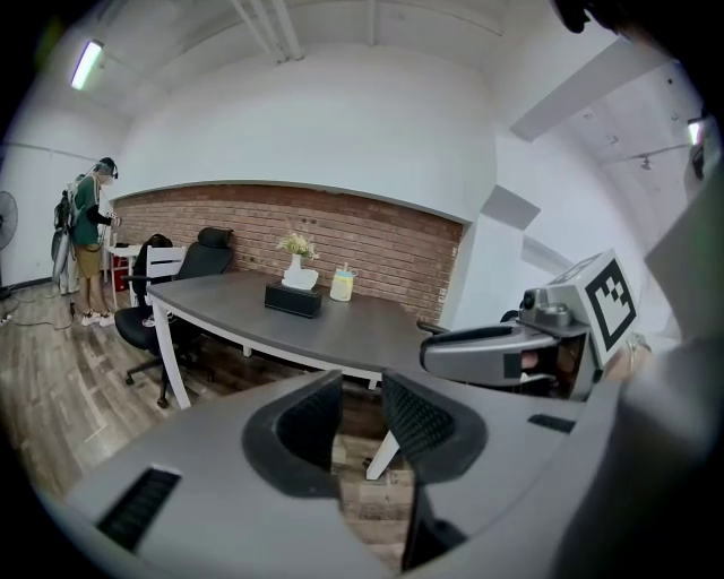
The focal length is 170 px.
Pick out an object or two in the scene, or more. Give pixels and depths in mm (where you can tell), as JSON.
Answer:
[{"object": "tissue box", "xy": [293, 297], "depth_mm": 623}, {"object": "person", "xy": [87, 232]}]

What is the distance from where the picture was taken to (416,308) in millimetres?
1256

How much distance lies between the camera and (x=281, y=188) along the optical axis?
43.96 inches

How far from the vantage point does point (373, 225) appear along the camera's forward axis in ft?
3.81

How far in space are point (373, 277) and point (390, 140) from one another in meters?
0.97

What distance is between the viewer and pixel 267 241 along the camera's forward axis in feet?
3.91

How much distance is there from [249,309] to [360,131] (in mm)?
1265

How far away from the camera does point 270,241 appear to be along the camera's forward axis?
119.1 centimetres

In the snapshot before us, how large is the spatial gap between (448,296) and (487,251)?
0.42 m

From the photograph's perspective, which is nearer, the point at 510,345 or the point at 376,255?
the point at 510,345

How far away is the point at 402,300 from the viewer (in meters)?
1.25

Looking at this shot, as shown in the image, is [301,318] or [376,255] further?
[376,255]

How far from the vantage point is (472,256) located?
0.98 metres

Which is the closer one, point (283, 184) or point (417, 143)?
point (417, 143)

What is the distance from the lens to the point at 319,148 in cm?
94.1

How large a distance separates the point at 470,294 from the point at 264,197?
166.9cm

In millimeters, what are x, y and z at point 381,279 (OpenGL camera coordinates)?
(133, 73, -1227)

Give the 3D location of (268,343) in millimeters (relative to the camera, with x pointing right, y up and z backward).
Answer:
(-273, -154, -443)
